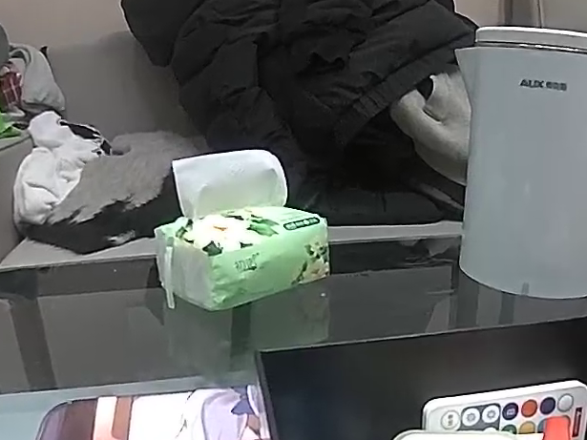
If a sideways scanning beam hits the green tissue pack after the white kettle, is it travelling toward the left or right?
Left
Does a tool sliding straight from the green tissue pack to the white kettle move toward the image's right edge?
Yes
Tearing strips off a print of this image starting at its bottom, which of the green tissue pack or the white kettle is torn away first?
The green tissue pack
